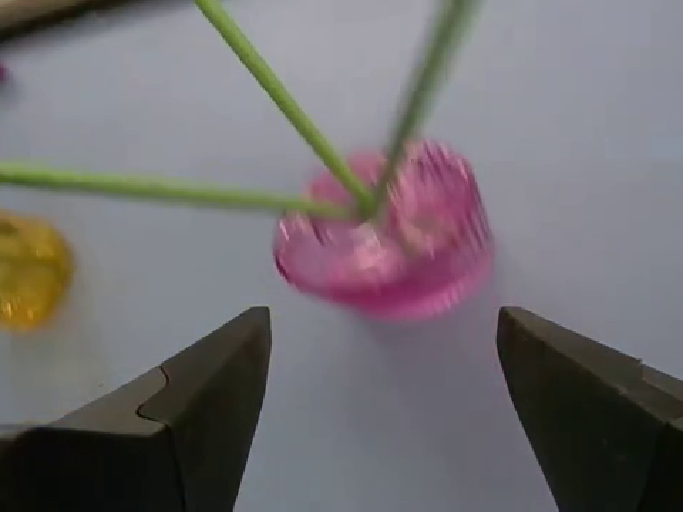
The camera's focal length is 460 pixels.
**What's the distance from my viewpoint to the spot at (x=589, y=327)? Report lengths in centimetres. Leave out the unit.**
17.2

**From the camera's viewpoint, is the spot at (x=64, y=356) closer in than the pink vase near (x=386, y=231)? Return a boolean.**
False

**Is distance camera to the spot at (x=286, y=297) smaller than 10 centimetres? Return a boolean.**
False

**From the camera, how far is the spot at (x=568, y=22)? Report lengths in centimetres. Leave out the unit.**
20.2

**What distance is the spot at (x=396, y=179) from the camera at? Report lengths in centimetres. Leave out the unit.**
13.8

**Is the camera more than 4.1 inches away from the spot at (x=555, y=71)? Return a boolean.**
True

